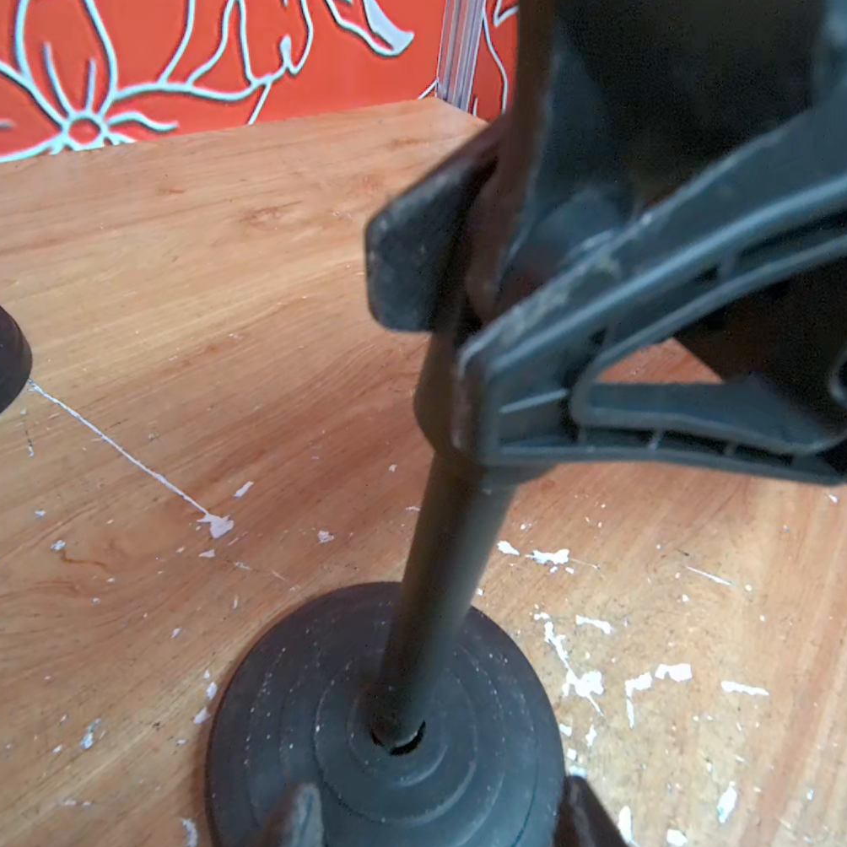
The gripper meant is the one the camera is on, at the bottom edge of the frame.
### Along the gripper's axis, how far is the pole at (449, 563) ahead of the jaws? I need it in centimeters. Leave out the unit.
2.6

